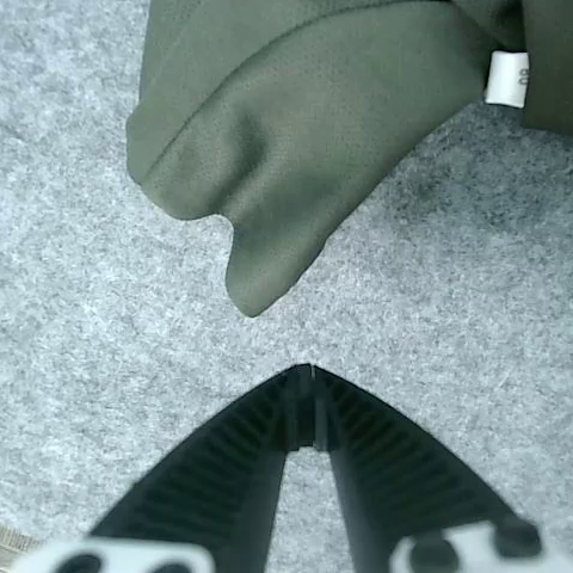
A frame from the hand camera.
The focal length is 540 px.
Would the white tag at (509, 78) make it through a 2.1 cm-wide passage? Answer: yep
I want to know how far the white tag at (509, 78) is from the camera. A rough figure will do. Answer in a sentence. Answer: The image puts the white tag at (509, 78) at a depth of 14 cm.
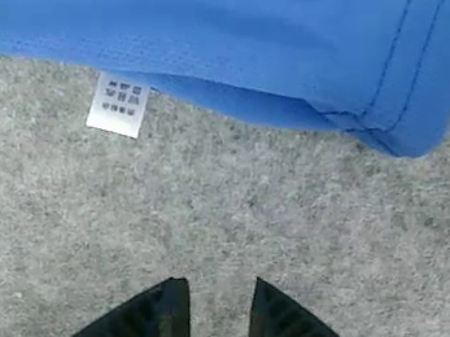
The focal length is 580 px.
Would the white label at (117, 104) make it through a 3 cm-wide passage? Answer: yep
I want to know how far the white label at (117, 104) is from the camera. A rough figure will do. Answer in a sentence. Answer: The image puts the white label at (117, 104) at a depth of 15 cm.
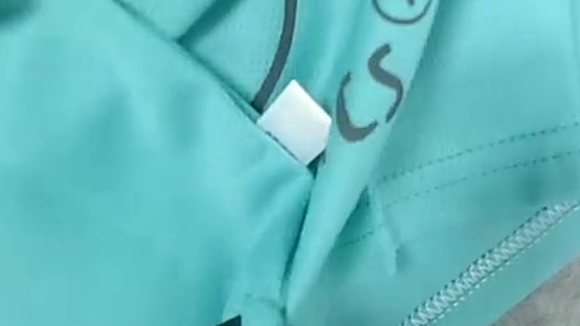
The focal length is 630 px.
I want to know how far the small white tag at (296, 121) is from the camera. A rough figure will do. Answer in a sentence. Answer: The image puts the small white tag at (296, 121) at a depth of 13 cm.
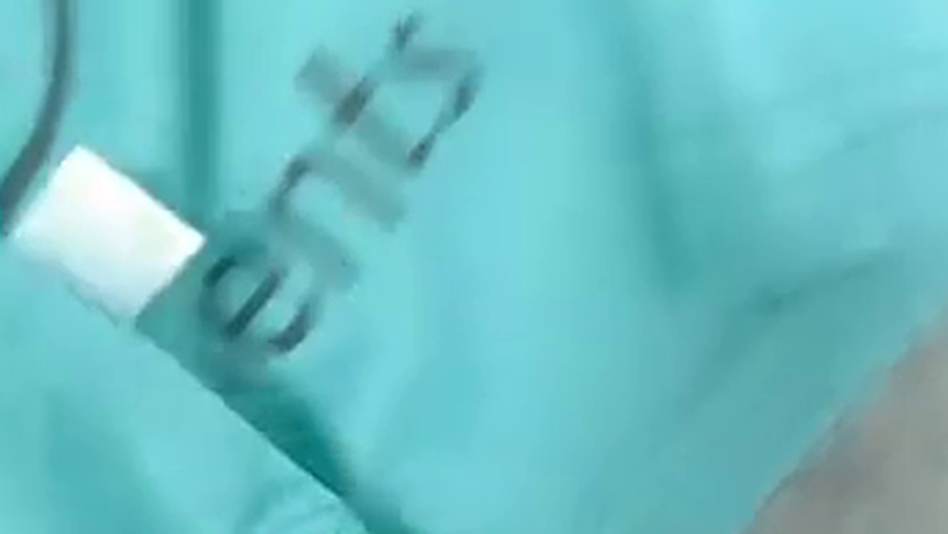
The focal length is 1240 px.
I want to know how far the white label at (109, 233) is from the camera. A rough figure will do. Answer in a sentence. Answer: The image puts the white label at (109, 233) at a depth of 13 cm.
